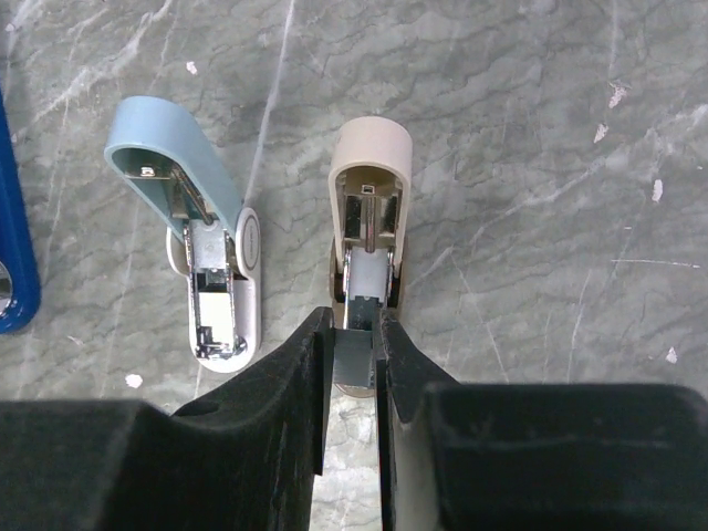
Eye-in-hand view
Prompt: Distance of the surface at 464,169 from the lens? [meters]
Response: 0.186 m.

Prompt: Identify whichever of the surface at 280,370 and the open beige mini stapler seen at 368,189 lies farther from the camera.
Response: The open beige mini stapler seen at 368,189.

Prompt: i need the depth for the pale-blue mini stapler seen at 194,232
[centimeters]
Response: 17.7 cm.

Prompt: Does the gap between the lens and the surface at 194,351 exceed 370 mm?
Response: No.

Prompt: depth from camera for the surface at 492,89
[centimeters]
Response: 18.2 cm.

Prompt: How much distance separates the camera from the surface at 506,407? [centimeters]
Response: 3.3 cm.

